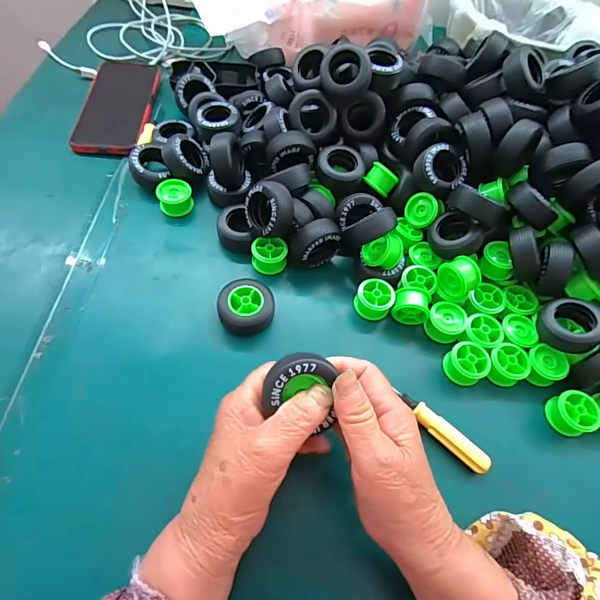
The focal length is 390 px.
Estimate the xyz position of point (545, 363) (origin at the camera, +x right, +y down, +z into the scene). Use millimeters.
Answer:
(217, 57, 337)

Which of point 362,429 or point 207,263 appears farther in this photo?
point 207,263

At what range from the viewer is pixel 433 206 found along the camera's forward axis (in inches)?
14.97

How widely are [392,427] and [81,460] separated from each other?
0.742 ft

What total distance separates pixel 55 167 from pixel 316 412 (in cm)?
41.0

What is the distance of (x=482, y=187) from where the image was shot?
38.6cm

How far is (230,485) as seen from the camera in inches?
7.96

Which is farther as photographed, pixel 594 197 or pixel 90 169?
pixel 90 169

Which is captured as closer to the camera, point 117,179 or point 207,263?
point 207,263

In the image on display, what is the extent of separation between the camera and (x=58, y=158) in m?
0.441

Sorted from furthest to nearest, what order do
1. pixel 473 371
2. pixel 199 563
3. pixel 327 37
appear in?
1. pixel 327 37
2. pixel 473 371
3. pixel 199 563

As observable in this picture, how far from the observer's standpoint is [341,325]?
0.360m

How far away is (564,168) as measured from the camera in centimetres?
35.8

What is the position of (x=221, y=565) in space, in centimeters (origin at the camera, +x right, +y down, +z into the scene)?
(-4.2, 14.3, 20.2)

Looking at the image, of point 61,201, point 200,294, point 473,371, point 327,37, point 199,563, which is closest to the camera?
point 199,563

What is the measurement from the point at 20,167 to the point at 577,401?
0.594 meters

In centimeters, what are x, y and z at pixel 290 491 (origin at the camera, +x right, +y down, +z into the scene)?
(-0.7, 14.7, 29.0)

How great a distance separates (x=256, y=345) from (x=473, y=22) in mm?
535

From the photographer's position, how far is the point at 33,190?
1.356ft

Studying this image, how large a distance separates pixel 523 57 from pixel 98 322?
1.534 ft

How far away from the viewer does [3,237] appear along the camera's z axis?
14.88 inches

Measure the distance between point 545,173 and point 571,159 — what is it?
2.2 cm

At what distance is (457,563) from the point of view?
0.664ft
